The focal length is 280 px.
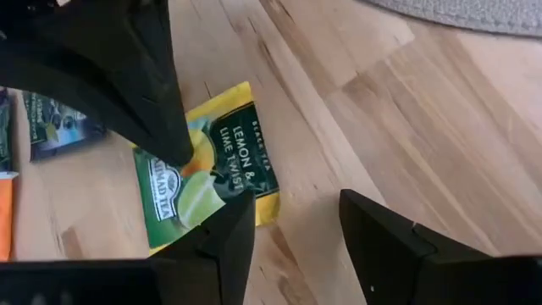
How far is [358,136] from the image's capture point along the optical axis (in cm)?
11.2

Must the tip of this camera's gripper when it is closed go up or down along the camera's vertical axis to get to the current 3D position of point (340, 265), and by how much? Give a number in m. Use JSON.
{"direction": "down", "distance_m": 0.026}

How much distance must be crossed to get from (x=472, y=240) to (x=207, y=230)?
89 millimetres

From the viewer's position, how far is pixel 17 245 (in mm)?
184

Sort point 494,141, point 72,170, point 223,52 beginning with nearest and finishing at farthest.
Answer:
point 494,141 → point 223,52 → point 72,170

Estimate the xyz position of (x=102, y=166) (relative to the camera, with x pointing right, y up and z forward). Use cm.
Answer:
(-10.3, -0.8, 16.4)

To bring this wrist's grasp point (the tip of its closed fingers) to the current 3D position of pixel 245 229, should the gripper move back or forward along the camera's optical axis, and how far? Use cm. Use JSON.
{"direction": "back", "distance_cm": 2.6}

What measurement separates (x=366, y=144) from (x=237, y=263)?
68 mm

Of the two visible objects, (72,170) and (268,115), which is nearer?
(268,115)

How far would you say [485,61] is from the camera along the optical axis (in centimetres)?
9.9

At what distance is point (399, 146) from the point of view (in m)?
0.106

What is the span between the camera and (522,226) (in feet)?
0.296

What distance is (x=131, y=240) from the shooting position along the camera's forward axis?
15.0cm

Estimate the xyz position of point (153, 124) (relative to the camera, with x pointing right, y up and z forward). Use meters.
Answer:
(-0.052, 0.013, 0.118)

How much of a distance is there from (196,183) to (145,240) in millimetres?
44

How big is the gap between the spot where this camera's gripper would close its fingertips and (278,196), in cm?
1.6

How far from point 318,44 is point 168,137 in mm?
78

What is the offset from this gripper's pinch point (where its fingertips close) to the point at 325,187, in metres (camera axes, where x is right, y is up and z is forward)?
(0.010, 0.004, 0.006)

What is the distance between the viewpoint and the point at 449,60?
103mm

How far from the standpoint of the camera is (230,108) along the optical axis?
0.135 meters

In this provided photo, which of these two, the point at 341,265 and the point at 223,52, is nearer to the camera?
the point at 341,265

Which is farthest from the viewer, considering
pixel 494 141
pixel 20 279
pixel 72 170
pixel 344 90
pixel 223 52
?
pixel 72 170

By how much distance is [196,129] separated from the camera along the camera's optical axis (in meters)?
0.142

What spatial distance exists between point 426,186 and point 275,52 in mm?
86

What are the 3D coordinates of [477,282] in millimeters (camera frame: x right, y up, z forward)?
(33, -21, 45)

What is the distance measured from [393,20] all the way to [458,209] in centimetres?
7.7
